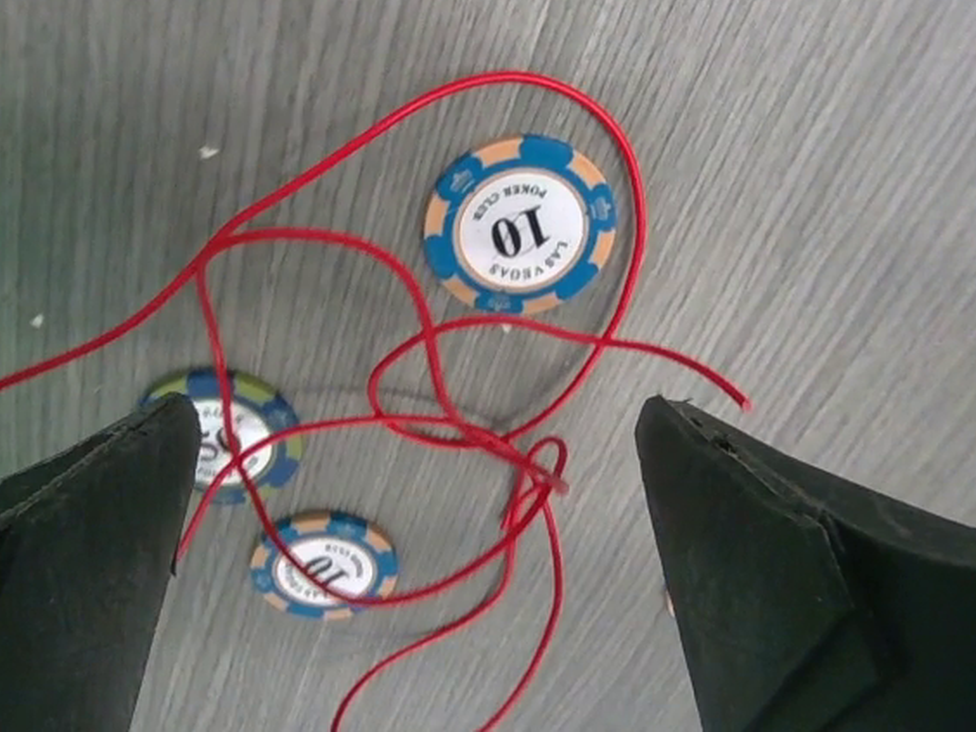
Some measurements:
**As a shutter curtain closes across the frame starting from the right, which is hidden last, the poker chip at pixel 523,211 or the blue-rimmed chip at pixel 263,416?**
the blue-rimmed chip

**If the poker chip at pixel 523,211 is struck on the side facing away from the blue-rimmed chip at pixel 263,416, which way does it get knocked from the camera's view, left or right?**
left

